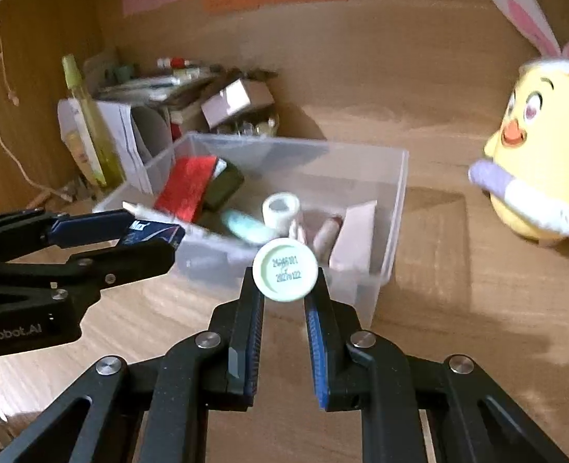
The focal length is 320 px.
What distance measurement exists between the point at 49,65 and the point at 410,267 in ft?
2.01

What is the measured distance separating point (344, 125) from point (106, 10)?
0.48m

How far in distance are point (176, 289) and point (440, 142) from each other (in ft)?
1.17

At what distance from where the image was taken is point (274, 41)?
373 millimetres

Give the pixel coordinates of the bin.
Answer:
[384, 217]

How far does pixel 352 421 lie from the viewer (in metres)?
0.18

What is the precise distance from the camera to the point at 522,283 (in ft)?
0.75

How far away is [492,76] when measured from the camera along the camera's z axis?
0.940ft

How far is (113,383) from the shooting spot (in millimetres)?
63

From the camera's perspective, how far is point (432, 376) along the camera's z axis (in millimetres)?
72

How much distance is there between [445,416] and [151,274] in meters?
0.14

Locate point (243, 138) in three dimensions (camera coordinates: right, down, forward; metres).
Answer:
(-0.045, -0.100, 0.338)

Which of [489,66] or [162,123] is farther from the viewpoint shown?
[162,123]

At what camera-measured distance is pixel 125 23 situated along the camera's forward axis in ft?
1.40

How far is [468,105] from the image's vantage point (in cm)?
32.5

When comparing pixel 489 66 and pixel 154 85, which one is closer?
pixel 489 66

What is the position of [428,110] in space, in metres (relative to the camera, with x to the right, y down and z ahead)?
(0.182, -0.147, 0.352)

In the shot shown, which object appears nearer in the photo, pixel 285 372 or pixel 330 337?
pixel 330 337
